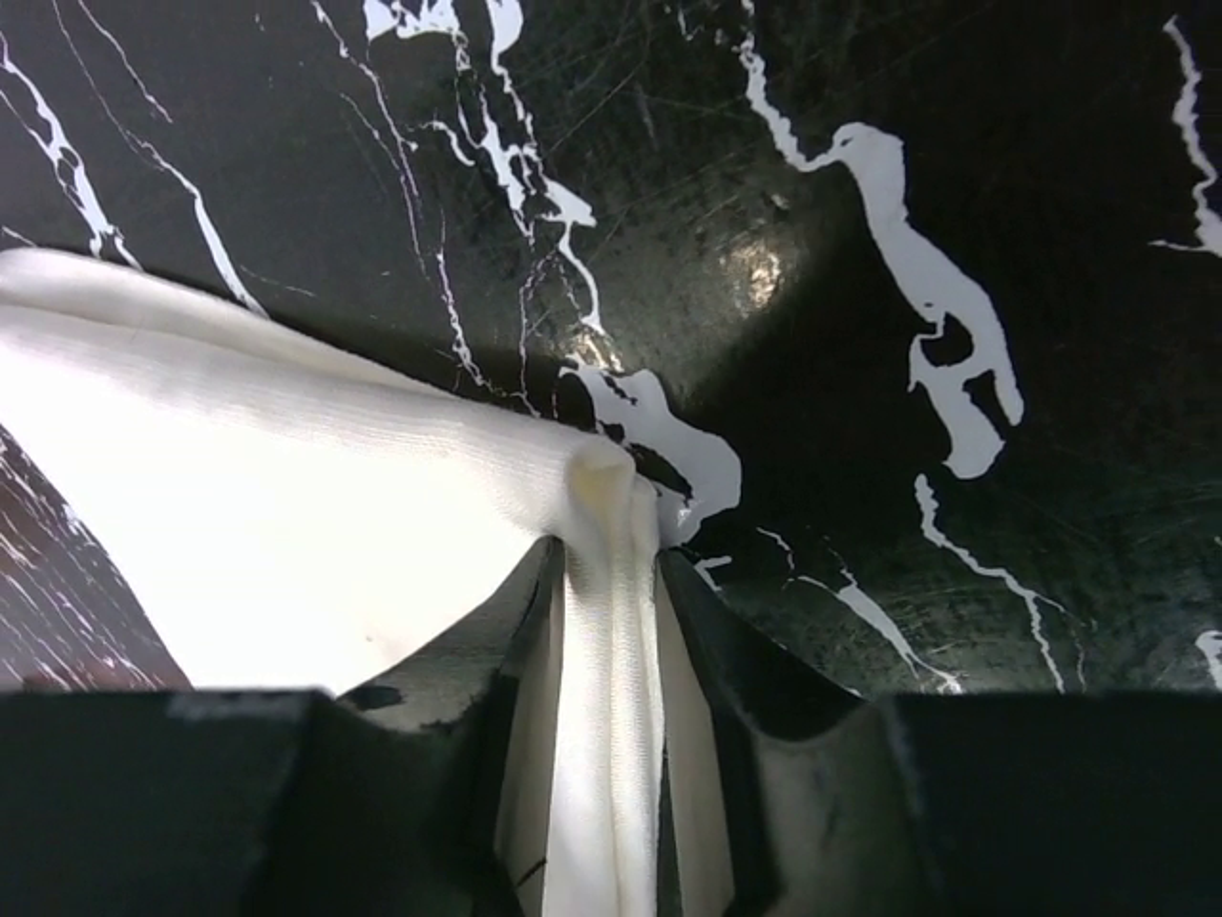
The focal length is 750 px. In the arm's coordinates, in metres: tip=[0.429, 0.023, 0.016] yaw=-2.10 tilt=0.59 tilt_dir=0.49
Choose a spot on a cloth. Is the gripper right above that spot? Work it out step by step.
Cloth: at (302, 511)
Where the gripper would land: (609, 564)
Gap right in the picture ≈ -0.088 m
Gap up in the picture ≈ -0.014 m (measured parallel to the ground, though from here the point appears above the landing spot)
Picture right, in the arm's axes = (cos(yaw), sin(yaw)) = (cos(-2.10), sin(-2.10)) = (-0.505, -0.863)
Picture up, in the arm's axes = (-sin(yaw), cos(yaw)) = (0.863, -0.505)
Move = gap right × picture right + gap up × picture up = -0.088 × (-0.505, -0.863) + (-0.014) × (0.863, -0.505) = (0.032, 0.083) m
Target = tip + move = (0.429, 0.023) + (0.032, 0.083) = (0.461, 0.106) m
Distance to move = √(0.032² + 0.083²) = 0.089 m
Lined up (within 0.02 m)? 0.089 ≥ 0.02, so no
